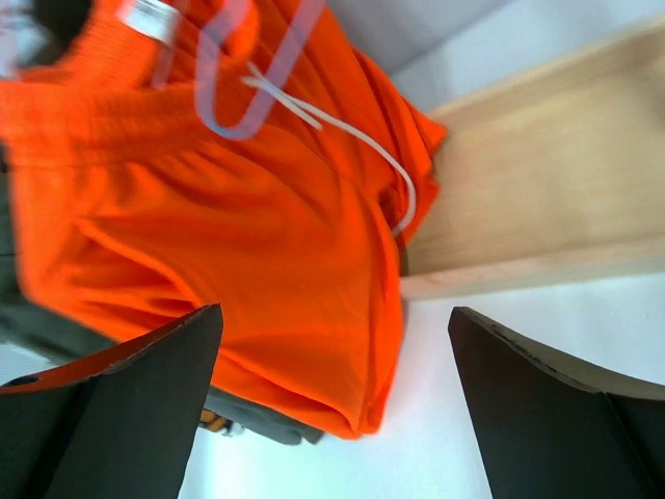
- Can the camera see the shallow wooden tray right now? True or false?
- true
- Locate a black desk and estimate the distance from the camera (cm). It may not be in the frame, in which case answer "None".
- None
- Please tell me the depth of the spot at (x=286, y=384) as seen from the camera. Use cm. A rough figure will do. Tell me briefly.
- That's 34 cm.
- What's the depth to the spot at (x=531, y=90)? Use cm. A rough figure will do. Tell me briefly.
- It's 45 cm away.
